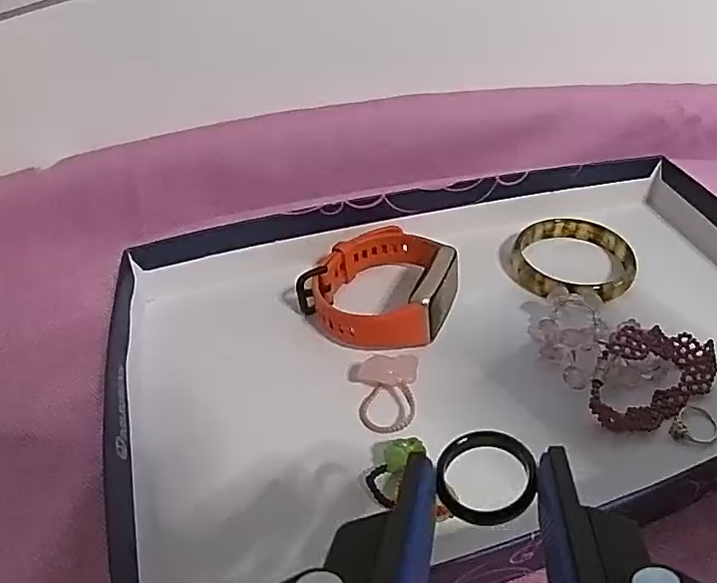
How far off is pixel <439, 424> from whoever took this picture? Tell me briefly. Measured from the camera, pixel <439, 424> is 8.7 in away.
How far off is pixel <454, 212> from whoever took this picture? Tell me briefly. Measured from the camera, pixel <454, 212> is 12.2 in away.
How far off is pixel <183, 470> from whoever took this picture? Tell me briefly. Measured from the camera, pixel <183, 470> is 8.4 in away.
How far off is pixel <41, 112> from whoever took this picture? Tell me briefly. Measured from the camera, pixel <41, 112> is 12.9 in away.
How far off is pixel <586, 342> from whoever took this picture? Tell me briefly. Measured from the camera, pixel <586, 342> is 9.0 in away.
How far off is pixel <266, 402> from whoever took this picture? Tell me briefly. Measured from the camera, pixel <266, 402> is 9.3 in away.
